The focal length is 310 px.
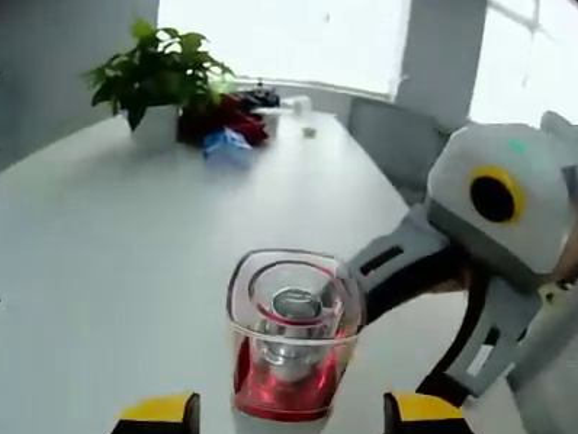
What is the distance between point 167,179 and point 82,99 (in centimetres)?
208.3

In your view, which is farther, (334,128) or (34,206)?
(334,128)

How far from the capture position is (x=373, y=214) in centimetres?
53.7

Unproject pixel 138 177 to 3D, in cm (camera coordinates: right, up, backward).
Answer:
(-31.3, 9.1, -59.1)

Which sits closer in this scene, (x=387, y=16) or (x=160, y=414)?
(x=160, y=414)

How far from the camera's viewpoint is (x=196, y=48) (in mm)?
698

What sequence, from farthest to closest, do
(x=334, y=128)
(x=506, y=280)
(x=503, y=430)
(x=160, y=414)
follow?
(x=334, y=128)
(x=503, y=430)
(x=506, y=280)
(x=160, y=414)

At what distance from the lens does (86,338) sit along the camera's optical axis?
0.753 feet

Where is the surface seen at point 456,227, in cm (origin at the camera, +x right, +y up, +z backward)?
(8.5, -0.3, -14.0)

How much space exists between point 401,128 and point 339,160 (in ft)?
2.260

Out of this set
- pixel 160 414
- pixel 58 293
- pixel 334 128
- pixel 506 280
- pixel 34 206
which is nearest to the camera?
pixel 160 414

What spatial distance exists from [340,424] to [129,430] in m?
0.180

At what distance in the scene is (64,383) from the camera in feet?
0.596

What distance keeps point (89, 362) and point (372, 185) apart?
62.7cm

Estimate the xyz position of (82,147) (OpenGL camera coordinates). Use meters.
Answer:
(-0.669, 0.256, -0.827)

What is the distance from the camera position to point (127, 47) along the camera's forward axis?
177.8 centimetres

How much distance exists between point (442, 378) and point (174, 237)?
36.8 centimetres

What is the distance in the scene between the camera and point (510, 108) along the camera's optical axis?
188.9 cm

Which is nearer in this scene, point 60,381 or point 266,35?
point 60,381

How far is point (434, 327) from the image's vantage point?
30.0cm

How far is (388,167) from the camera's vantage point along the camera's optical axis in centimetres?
137.1

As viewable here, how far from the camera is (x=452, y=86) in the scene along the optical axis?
188.0 cm

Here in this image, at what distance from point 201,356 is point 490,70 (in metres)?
2.565
